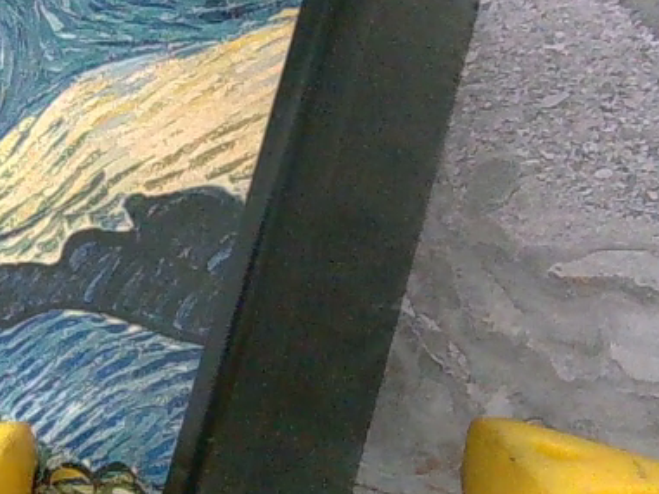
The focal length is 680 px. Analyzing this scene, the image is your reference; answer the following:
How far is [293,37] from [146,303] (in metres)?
0.039

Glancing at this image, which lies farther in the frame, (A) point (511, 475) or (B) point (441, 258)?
(B) point (441, 258)

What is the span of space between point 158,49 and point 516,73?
4.07 inches

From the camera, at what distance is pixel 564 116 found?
0.161 meters

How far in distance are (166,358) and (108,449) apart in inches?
0.58

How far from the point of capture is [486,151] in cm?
16.6

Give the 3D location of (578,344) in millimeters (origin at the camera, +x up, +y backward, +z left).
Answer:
(-21, -153, -53)

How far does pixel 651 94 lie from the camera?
6.13 inches

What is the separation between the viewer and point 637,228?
0.153 metres

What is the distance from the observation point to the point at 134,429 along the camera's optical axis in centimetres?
8.5

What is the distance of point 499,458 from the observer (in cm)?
8.7

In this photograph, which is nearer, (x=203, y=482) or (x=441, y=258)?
(x=203, y=482)

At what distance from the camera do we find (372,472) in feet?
0.537

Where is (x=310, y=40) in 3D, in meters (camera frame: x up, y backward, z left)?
(0.025, -0.082, 0.002)

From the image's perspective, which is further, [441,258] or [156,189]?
[441,258]

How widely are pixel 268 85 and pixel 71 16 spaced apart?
0.123ft

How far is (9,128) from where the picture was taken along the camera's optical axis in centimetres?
10.0

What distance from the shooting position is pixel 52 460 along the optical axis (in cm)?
8.9

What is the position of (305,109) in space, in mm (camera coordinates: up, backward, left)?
(17, -82, 3)

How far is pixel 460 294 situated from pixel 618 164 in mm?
45
